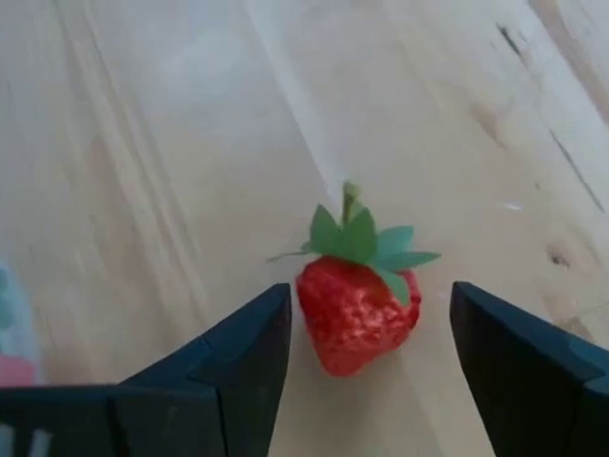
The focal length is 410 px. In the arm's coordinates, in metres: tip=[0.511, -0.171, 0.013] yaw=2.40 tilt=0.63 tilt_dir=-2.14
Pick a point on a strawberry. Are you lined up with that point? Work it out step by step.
Strawberry: pixel (357, 311)
Spot straight below the gripper: (375, 298)
Gap right in the image ≈ -0.004 m
Gap up in the image ≈ -0.003 m
Image right, in the arm's axes = (cos(yaw), sin(yaw)) = (cos(2.40), sin(2.40)) = (-0.737, 0.675)
Image up, in the arm's axes = (-sin(yaw), cos(yaw)) = (-0.675, -0.737)
Move = gap right * image right + gap up * image up = -0.004 * (-0.737, 0.675) + (-0.003) * (-0.675, -0.737) = (0.005, 0.000) m
Target = tip + move = (0.511, -0.171) + (0.005, 0.000) = (0.516, -0.171) m
Length of the move = sqrt(0.005^2 + 0.000^2) = 0.005 m
Lined up (within 0.02 m)? 0.005 < 0.02, so yes
